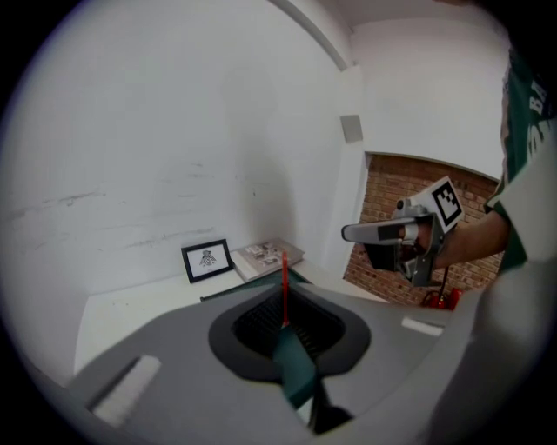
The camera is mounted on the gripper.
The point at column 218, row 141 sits 345 millimetres from the camera.
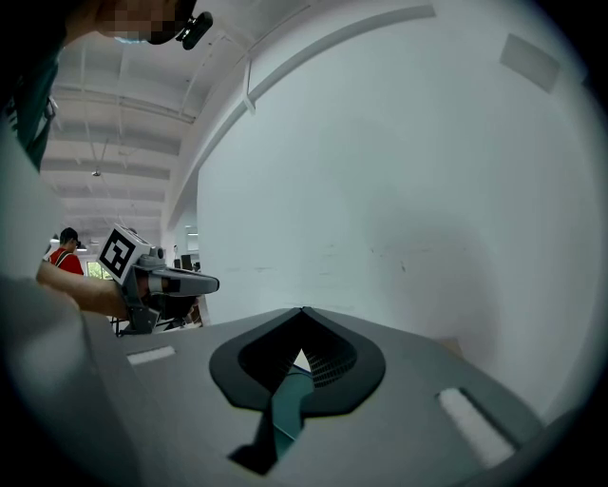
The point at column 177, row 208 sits 2116 millimetres from the camera.
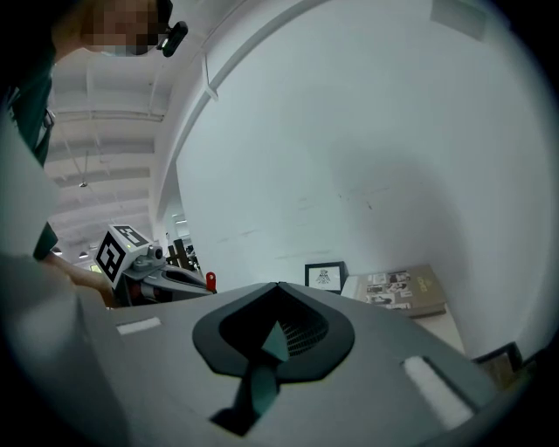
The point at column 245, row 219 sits 680 millimetres from the camera.
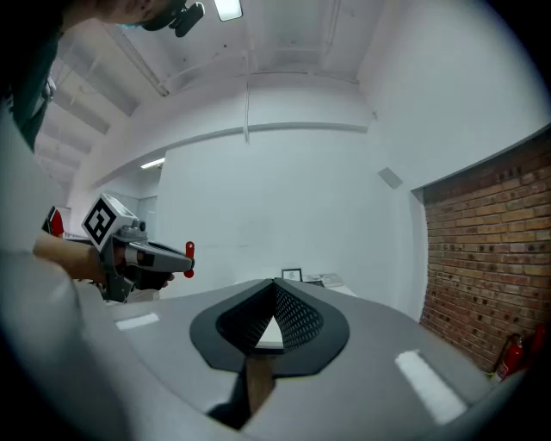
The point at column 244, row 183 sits 1062 millimetres from the camera.
